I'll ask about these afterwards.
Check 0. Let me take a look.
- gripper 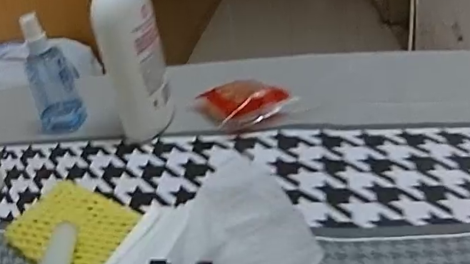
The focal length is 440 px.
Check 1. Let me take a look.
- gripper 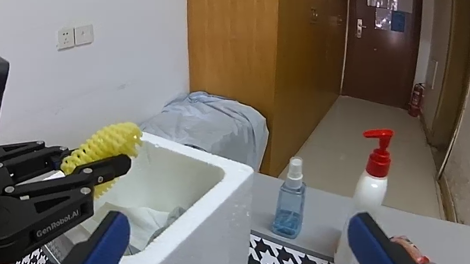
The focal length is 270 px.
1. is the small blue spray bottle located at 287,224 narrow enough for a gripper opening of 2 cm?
no
